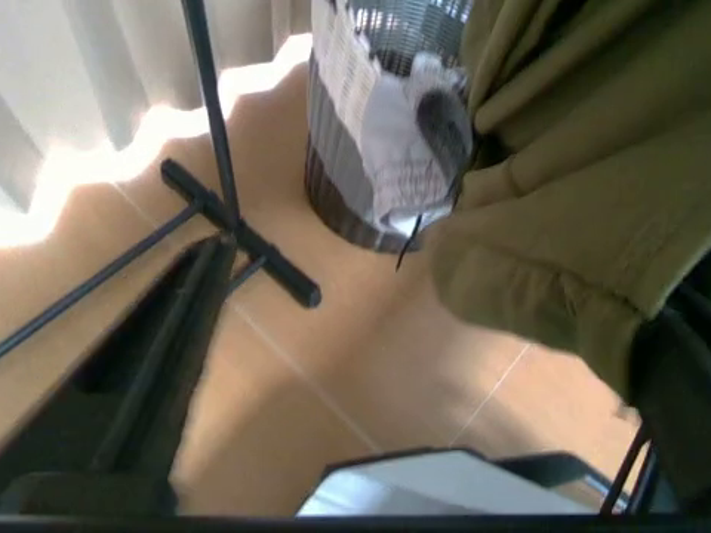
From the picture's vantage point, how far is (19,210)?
82.3cm

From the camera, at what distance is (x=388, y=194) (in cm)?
54.7

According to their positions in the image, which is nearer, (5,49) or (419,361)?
(5,49)

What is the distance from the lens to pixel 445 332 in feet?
2.869

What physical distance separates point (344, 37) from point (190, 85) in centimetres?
46.7

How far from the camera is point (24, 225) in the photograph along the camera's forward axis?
2.728 ft

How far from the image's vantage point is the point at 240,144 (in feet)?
3.226

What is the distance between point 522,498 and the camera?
492 mm

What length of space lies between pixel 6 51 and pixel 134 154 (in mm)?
284

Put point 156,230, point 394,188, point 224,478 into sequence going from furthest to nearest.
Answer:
point 156,230, point 224,478, point 394,188

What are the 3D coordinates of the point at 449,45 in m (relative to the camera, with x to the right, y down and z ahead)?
(0.176, -0.418, 0.902)

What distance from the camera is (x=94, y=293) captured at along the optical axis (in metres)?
0.803

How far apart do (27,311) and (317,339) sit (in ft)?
1.517

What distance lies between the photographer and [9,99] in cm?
69.7

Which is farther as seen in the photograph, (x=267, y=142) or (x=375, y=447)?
(x=267, y=142)

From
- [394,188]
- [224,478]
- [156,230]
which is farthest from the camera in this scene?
[156,230]

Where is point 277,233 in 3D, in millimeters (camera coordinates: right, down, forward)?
(-146, -63, 908)

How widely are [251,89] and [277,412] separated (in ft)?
2.219

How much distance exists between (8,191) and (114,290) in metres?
0.224

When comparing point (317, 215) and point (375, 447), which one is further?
point (317, 215)

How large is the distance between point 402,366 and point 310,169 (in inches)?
15.65

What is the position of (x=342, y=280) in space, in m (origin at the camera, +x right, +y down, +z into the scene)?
(-0.024, 0.025, 0.886)

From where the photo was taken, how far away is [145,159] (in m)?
0.932
